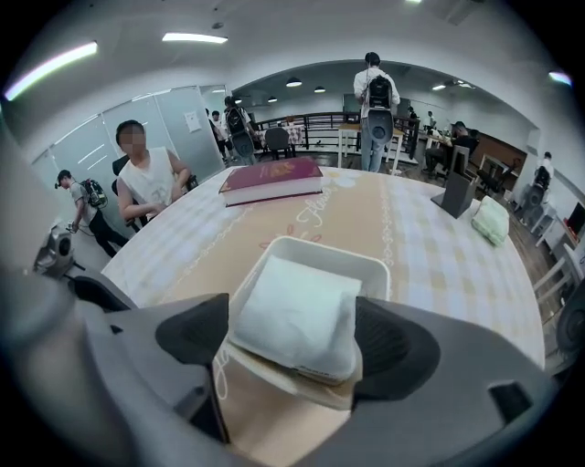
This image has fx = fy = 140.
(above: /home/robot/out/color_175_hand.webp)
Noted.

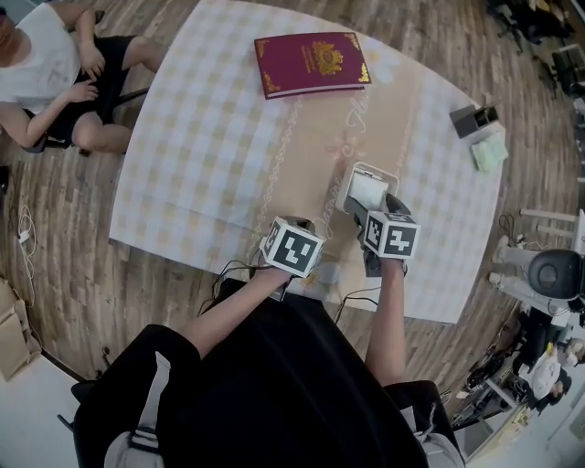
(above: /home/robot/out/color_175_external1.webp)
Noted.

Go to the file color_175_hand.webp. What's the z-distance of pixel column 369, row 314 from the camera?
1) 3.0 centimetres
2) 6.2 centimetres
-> 2)
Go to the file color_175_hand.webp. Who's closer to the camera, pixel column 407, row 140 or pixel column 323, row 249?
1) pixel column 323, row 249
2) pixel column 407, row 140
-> 1)
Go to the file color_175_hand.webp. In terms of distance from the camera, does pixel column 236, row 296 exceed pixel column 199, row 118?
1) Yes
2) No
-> 2)
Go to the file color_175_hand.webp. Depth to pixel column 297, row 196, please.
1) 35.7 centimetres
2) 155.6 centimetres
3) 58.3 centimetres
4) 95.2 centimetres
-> 1)
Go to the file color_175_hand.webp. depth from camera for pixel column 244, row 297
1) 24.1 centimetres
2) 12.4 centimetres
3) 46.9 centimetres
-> 2)
